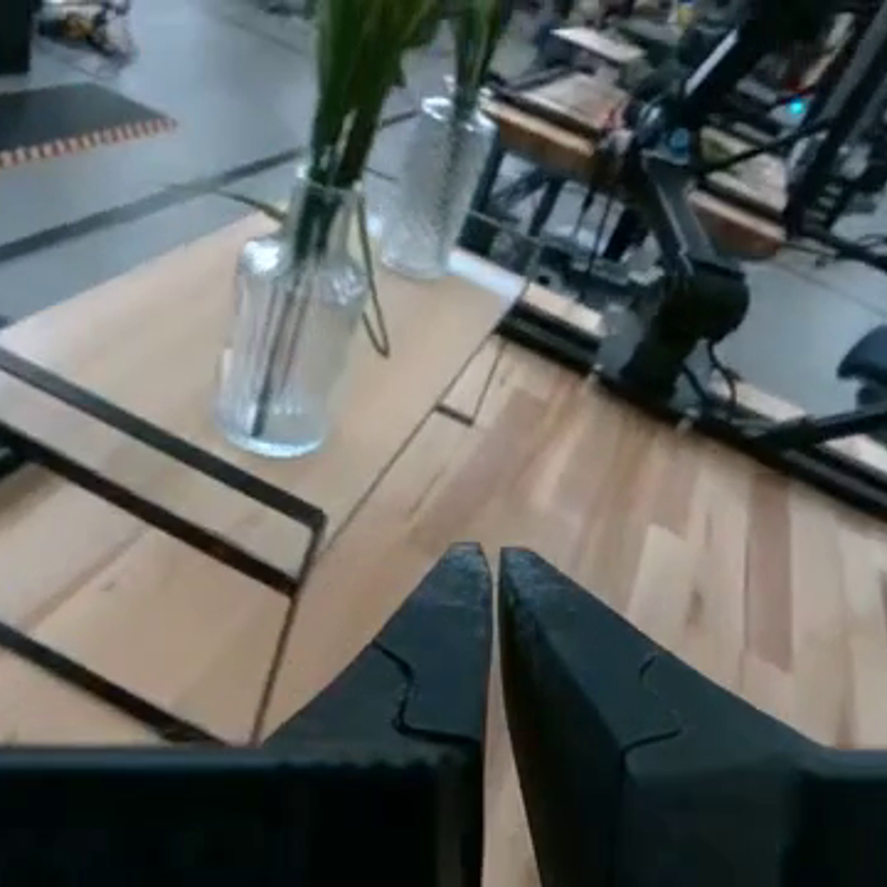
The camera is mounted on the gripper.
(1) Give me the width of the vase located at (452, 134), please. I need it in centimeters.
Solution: 4.9 centimeters.
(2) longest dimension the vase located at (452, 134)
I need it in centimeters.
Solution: 12.2 centimeters.
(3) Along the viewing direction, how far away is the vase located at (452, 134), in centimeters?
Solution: 53.5 centimeters.
